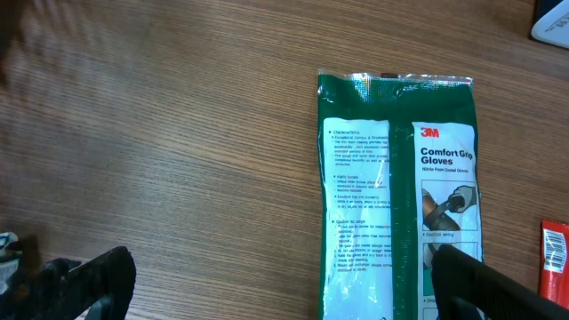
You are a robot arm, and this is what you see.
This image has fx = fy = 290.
Input: What's the depth to the red snack packet? Answer in a sentence.
Output: The red snack packet sits about 23.0 centimetres away.
Input: Quick sanity check: is the package at (397, 134) closer than 20 centimetres to the end effector tips? Reply YES or NO.
Output: YES
Input: Tell me how to nudge the arm so it's aiming right at the red snack packet. Tell me briefly.
Output: Approximately 21.6 centimetres right and 11.8 centimetres down.
